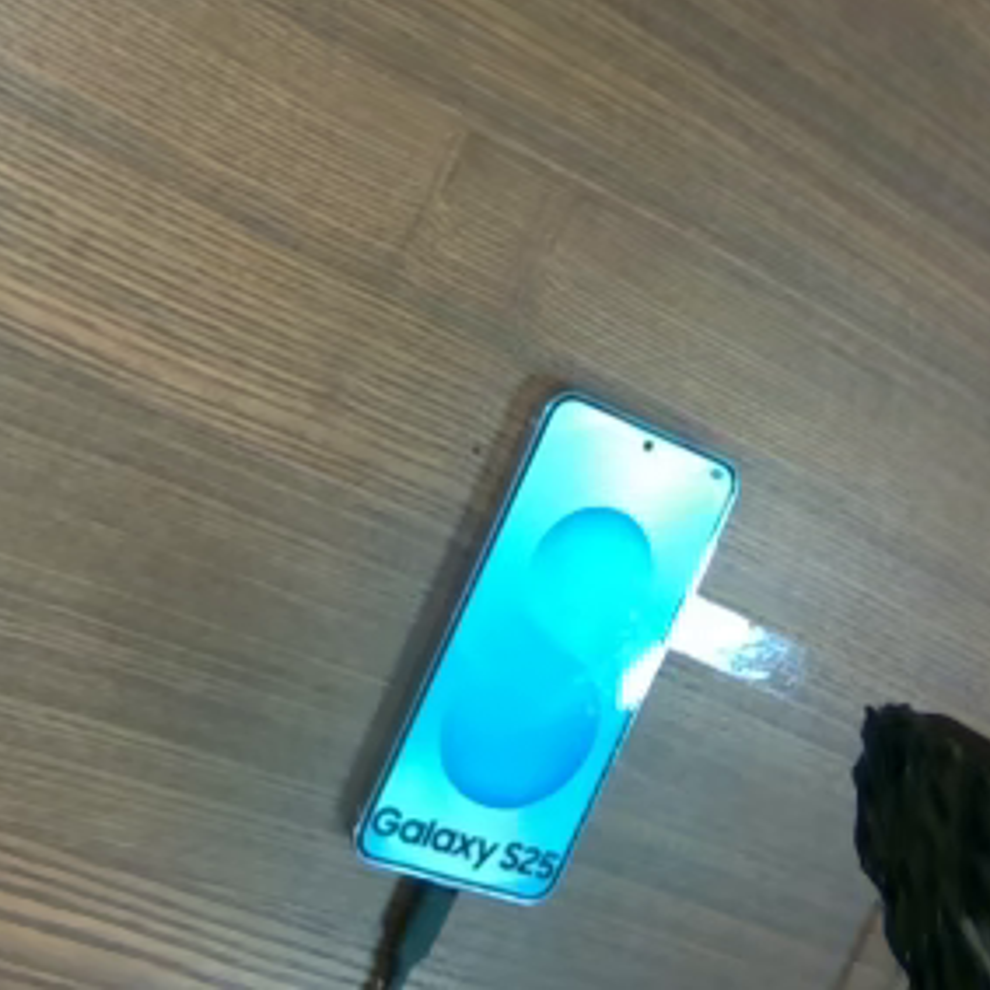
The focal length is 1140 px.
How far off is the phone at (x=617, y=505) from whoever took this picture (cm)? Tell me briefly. It's 33 cm away.
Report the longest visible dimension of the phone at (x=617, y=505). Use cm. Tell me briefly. close to 15 cm
